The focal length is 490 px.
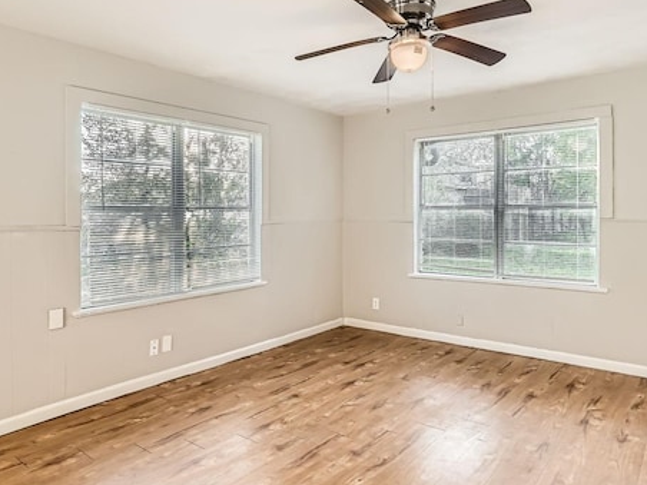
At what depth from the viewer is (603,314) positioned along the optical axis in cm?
425

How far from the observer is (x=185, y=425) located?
3.13 m

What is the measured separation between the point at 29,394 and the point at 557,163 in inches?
178

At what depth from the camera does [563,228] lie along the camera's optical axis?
4.48 m

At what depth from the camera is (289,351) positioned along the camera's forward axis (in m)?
4.84

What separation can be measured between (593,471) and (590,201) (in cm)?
245

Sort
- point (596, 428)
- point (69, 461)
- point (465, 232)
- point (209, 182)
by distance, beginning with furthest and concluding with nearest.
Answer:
point (465, 232) > point (209, 182) > point (596, 428) > point (69, 461)

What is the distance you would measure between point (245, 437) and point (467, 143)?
353 centimetres

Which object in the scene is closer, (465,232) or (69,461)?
(69,461)

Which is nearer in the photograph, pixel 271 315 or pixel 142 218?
pixel 142 218

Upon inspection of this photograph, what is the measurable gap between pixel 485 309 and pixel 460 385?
1199 mm

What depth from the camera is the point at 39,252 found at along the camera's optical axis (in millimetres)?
3116

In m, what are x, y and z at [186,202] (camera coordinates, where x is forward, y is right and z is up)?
(4.04, -1.13, 0.34)

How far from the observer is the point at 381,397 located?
3651mm

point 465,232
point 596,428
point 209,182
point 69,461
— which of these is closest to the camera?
point 69,461

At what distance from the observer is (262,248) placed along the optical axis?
4776 millimetres

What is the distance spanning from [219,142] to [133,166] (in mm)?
908

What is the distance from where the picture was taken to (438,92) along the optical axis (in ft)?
15.5

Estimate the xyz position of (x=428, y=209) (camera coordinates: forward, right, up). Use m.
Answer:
(5.32, 1.12, 0.36)

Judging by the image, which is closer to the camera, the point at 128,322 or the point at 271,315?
the point at 128,322

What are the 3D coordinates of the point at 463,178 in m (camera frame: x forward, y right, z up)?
(5.06, 1.42, 0.66)

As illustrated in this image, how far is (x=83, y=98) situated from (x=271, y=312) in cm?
259

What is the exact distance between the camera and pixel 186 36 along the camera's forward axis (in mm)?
3119
